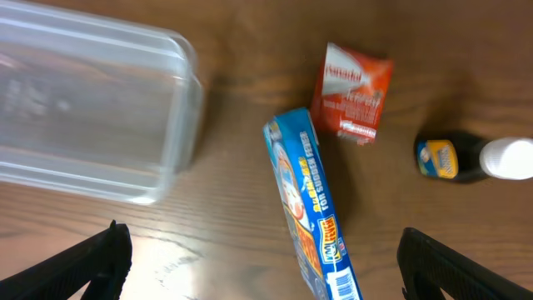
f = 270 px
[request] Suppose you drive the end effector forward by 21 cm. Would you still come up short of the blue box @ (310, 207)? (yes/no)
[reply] No.
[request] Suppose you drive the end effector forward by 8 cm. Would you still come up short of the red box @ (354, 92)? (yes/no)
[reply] Yes.
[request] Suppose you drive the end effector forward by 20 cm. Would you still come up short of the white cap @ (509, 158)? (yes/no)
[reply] No.
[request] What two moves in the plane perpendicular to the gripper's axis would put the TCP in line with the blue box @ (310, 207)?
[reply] Move the gripper 3 cm to the right and 5 cm down.
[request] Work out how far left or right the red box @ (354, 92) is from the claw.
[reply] Approximately 9 cm to the right.
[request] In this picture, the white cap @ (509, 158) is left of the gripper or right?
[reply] Right!
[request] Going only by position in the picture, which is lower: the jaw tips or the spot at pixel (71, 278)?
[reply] The spot at pixel (71, 278) is lower in the picture.
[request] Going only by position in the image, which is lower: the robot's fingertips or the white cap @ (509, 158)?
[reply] In the image, the robot's fingertips appear lower than the white cap @ (509, 158).
